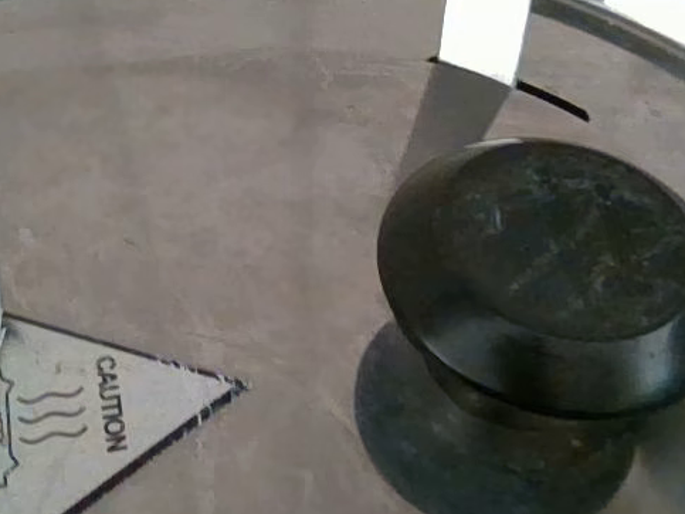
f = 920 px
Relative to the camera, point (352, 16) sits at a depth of 7 inches.
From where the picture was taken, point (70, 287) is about 6 inches away.
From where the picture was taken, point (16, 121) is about 6 inches away.
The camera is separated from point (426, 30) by 8 inches.
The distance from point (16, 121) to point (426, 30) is 3 inches.
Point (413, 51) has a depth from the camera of 7 inches.
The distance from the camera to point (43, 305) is 6 inches.
